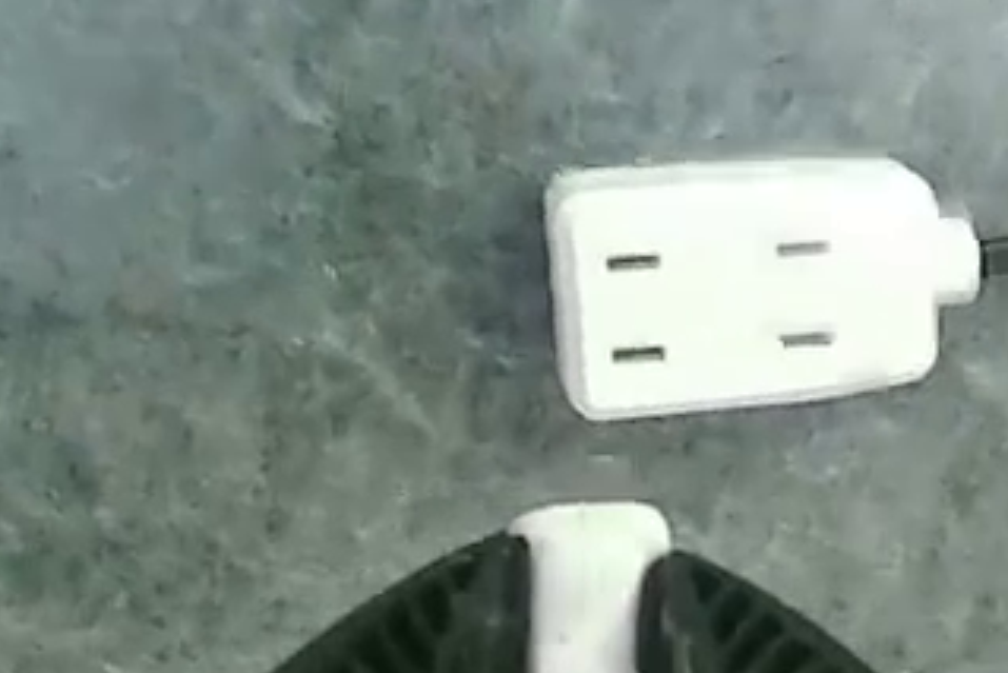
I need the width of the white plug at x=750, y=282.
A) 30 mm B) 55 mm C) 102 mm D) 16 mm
A)
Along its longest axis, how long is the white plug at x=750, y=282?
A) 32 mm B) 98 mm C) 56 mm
C)
